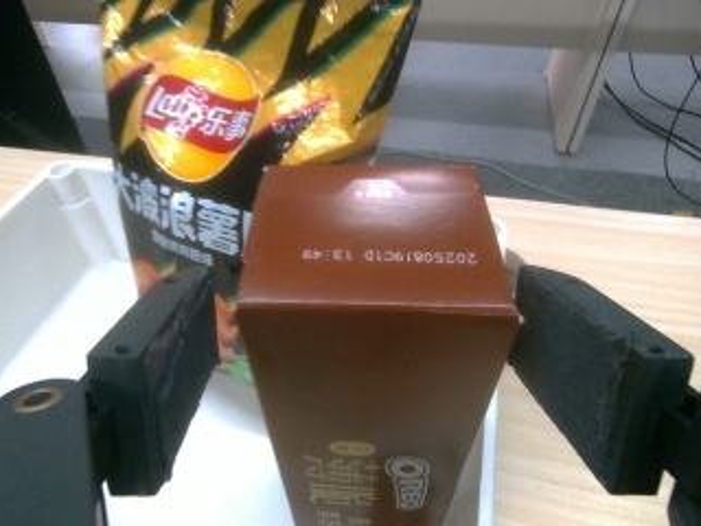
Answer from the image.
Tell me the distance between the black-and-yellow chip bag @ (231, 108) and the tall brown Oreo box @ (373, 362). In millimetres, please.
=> 151 mm.
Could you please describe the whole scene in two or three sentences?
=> A tall brown Oreo box stands upright between two black gripper jaws, with a black-and-yellow Lay's chip bag behind it. A white tray sits beneath them on a light wood-look table. Some dark cables are visible on the floor in the background.
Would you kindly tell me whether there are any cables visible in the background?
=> Yes, there are.
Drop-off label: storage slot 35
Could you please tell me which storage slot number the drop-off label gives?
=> The label gives storage slot 35.
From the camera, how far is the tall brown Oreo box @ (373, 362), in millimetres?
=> 81 mm.
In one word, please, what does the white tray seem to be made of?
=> Plastic
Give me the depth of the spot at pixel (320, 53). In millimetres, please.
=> 177 mm.
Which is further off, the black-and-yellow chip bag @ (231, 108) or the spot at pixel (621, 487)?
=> The black-and-yellow chip bag @ (231, 108).
